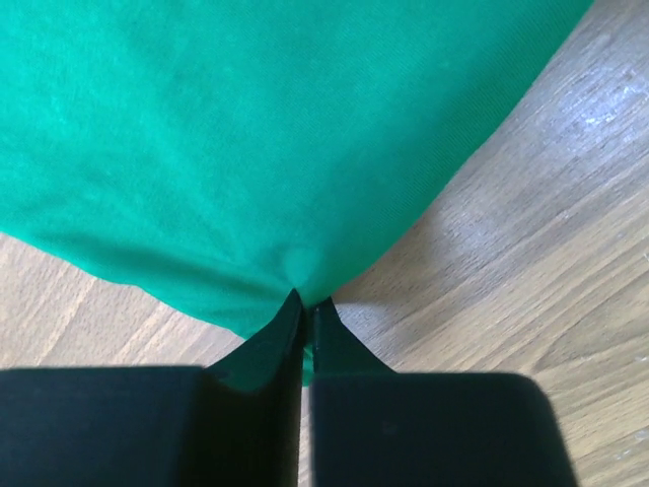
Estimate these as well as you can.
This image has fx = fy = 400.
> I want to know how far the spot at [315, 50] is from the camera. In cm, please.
11.4
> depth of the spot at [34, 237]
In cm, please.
15.6
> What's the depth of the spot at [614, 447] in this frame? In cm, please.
15.4
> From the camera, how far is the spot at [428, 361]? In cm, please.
15.5
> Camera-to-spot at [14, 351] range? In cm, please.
20.0
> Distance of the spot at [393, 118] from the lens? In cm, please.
11.8
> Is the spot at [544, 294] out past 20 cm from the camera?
No.
